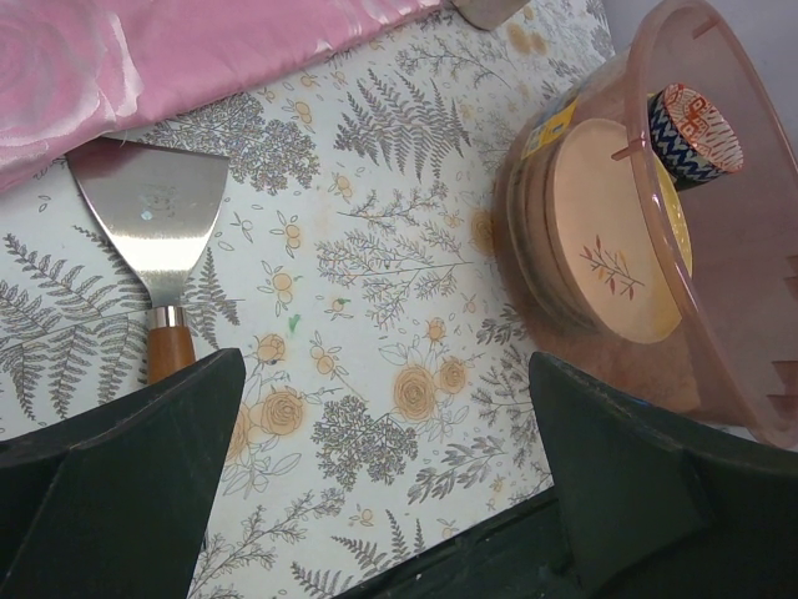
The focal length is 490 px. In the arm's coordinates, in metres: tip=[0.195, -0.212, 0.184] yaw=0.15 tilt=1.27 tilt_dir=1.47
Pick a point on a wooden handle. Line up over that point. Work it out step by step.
Wooden handle: pixel (170, 348)
Spot straight below the gripper: (202, 404)
Error right in the picture ≈ -0.026 m
Error up in the picture ≈ 0.025 m
Picture right, in the arm's axes = (cos(yaw), sin(yaw)) = (cos(0.15), sin(0.15)) = (0.989, 0.149)
Picture up, in the arm's axes = (-sin(yaw), cos(yaw)) = (-0.149, 0.989)
Move = error right × picture right + error up × picture up = -0.026 × (0.989, 0.149) + 0.025 × (-0.149, 0.989) = (-0.029, 0.021) m
New position = tip + move = (0.195, -0.212) + (-0.029, 0.021) = (0.166, -0.191) m
Distance to move = √((-0.029)² + 0.021²) = 0.036 m
Lined up to begin with (within 0.02 m)? 0.036 ≥ 0.02, so no
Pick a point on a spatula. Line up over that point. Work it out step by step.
Spatula: pixel (153, 199)
Spot straight below the gripper: (202, 404)
Error right in the picture ≈ -0.043 m
Error up in the picture ≈ 0.111 m
Picture right, in the arm's axes = (cos(yaw), sin(yaw)) = (cos(0.15), sin(0.15)) = (0.989, 0.149)
Picture up, in the arm's axes = (-sin(yaw), cos(yaw)) = (-0.149, 0.989)
Move = error right × picture right + error up × picture up = -0.043 × (0.989, 0.149) + 0.111 × (-0.149, 0.989) = (-0.059, 0.103) m
New position = tip + move = (0.195, -0.212) + (-0.059, 0.103) = (0.136, -0.109) m
Distance to move = √((-0.059)² + 0.103²) = 0.119 m
Lined up to begin with (within 0.02 m)? 0.119 ≥ 0.02, so no
